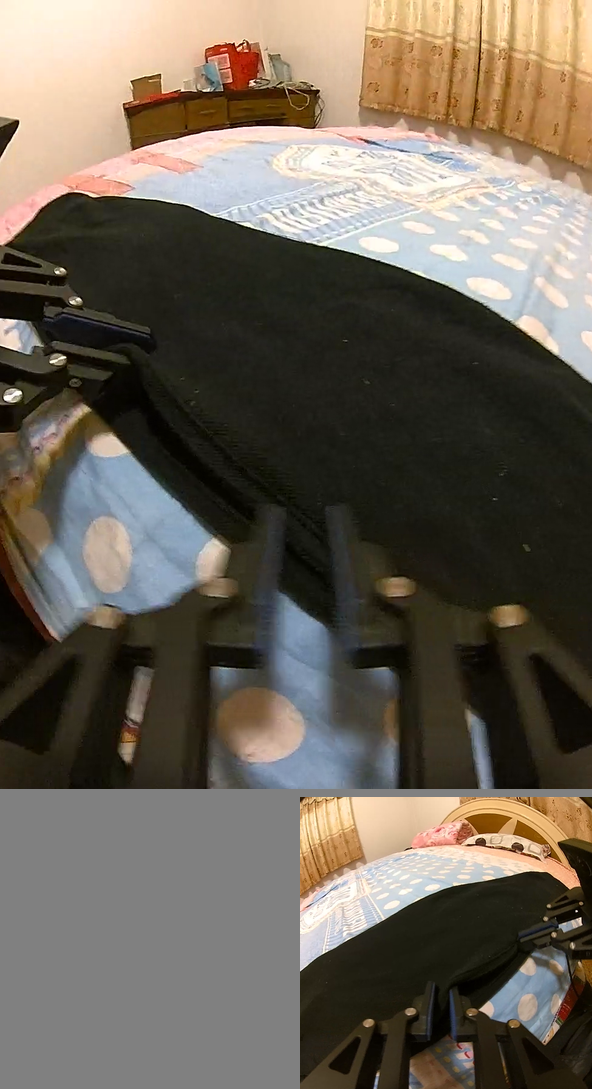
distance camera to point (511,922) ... 174 mm.
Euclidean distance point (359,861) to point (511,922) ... 2341 mm.
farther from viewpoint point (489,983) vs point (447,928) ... Point (447,928).
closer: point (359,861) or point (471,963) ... Point (471,963).
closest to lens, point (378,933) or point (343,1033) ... Point (343,1033).
